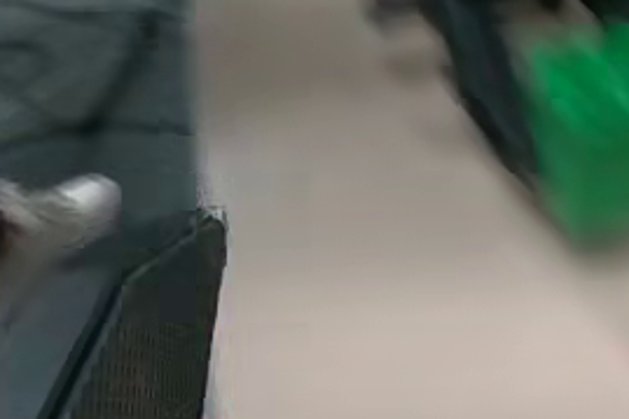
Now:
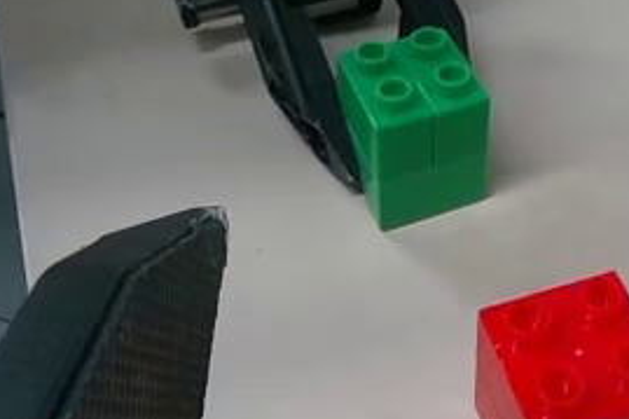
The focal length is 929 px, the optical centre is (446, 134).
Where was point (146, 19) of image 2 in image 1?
[350, 60]
